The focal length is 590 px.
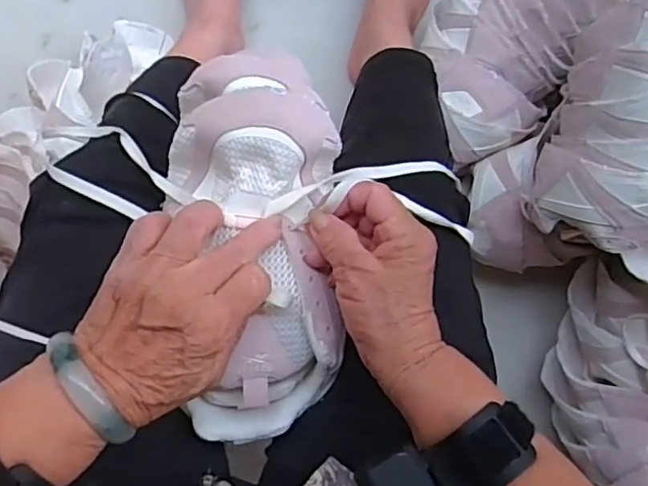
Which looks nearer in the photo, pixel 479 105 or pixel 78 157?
pixel 78 157

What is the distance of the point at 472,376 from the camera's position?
1.044 ft

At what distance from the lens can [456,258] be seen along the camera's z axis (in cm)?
41.1

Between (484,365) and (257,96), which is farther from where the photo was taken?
(484,365)

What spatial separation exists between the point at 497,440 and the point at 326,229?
151 mm

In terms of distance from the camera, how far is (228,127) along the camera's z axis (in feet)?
1.184

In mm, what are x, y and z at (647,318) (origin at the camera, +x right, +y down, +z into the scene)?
(350, 81, 616)

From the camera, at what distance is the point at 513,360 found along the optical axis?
741 mm

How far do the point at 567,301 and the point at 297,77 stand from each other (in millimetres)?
455

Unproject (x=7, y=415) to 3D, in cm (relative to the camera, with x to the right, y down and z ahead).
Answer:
(-14.8, 8.1, 28.9)

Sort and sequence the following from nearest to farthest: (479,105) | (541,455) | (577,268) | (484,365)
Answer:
(541,455) → (484,365) → (479,105) → (577,268)

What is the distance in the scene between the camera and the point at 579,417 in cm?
64.7

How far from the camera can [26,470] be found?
283 millimetres

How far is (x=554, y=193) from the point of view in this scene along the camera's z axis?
0.559 meters

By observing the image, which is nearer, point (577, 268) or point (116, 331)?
point (116, 331)

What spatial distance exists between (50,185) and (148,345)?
0.162 meters

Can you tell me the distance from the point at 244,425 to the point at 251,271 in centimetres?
12.8

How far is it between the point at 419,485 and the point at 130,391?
0.154 metres

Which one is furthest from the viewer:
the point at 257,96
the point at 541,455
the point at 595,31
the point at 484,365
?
the point at 595,31

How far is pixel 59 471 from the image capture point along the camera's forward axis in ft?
0.965

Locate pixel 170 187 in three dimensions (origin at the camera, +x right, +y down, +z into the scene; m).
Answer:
(-0.102, -0.037, 0.402)

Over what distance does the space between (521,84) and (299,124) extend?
1.276 ft

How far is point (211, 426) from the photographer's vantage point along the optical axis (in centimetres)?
39.4
